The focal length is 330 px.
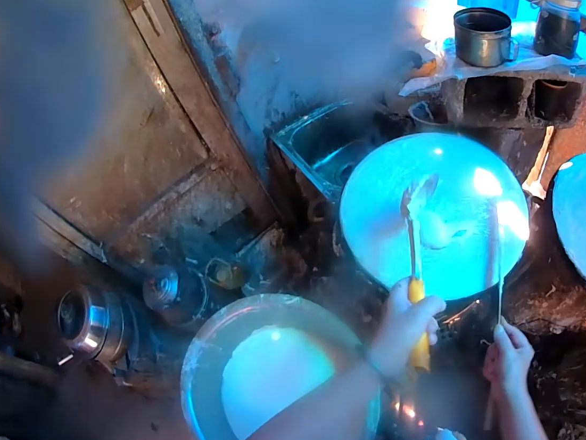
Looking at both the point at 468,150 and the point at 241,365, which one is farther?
the point at 241,365

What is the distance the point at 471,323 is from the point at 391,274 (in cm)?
50.4

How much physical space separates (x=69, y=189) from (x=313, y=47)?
89.2 centimetres

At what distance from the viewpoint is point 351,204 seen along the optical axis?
2.088 ft

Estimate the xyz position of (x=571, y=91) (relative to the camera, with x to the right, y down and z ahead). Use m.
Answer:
(0.708, -0.346, 0.575)

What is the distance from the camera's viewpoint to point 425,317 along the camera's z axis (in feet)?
1.070

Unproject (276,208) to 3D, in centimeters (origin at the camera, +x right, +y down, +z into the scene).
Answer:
(-7.0, -4.8, 136.8)

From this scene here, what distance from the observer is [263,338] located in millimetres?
880

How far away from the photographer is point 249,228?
59.56 inches

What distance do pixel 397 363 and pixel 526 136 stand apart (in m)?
0.740

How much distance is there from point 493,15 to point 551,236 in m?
0.504

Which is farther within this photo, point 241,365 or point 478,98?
point 241,365

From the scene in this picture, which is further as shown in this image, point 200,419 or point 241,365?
point 241,365

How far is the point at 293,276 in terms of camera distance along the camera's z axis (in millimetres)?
1450

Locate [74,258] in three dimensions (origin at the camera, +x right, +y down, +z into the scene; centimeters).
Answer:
(-87.4, 15.0, 107.2)

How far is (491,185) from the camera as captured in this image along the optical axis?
55.8cm

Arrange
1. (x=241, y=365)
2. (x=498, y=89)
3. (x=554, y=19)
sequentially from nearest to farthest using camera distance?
(x=554, y=19)
(x=498, y=89)
(x=241, y=365)

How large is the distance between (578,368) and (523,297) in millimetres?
309

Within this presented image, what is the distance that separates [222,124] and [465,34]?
2.532ft

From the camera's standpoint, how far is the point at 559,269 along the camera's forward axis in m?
0.516

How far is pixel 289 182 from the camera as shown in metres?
1.302

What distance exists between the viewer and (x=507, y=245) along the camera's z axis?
0.472 m

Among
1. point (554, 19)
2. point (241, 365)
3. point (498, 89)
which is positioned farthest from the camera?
point (241, 365)
